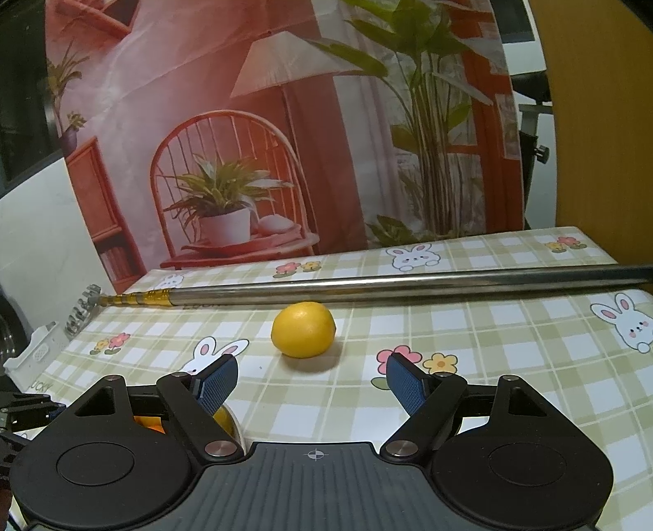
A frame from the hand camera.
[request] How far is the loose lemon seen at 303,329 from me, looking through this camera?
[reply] 27.4 cm
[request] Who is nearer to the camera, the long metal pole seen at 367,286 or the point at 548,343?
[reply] the point at 548,343
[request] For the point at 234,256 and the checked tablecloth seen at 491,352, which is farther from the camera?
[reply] the point at 234,256
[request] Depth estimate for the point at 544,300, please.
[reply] 27.9 cm
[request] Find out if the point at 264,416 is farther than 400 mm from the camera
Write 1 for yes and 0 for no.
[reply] 0
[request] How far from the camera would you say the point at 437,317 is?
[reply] 30.7 cm
